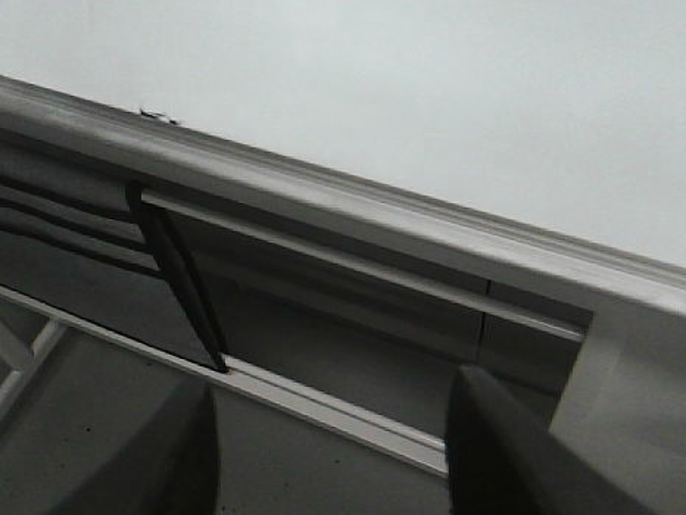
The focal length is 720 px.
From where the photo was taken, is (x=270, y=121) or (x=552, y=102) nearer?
(x=552, y=102)

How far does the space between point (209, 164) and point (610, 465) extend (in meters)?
0.35

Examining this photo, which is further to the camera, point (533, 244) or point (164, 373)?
point (164, 373)

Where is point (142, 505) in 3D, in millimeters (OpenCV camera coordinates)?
(-21, 26, 77)

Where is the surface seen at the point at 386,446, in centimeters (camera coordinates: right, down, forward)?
(3.9, 17.1, 66.2)

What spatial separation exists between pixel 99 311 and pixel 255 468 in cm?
47.7

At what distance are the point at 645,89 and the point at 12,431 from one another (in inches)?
45.04

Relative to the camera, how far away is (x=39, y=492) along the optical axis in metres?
1.10

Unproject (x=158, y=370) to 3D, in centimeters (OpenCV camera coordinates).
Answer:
(-30.3, 18.4, 118.9)

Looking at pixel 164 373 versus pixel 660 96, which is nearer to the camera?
pixel 660 96

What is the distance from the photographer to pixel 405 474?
1058 millimetres

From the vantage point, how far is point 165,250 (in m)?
0.53

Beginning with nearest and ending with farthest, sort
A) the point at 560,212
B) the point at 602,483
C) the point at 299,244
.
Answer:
1. the point at 602,483
2. the point at 560,212
3. the point at 299,244

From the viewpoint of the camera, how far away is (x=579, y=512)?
0.07 metres

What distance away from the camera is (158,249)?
52.8 centimetres

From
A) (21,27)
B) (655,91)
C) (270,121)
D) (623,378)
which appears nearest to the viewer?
(655,91)

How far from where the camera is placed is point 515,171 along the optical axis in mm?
287

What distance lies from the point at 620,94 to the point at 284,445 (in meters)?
0.93

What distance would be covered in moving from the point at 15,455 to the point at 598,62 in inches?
44.24

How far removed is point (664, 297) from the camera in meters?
0.28

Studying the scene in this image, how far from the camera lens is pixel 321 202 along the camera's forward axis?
323 mm

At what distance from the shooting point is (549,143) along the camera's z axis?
10.88 inches
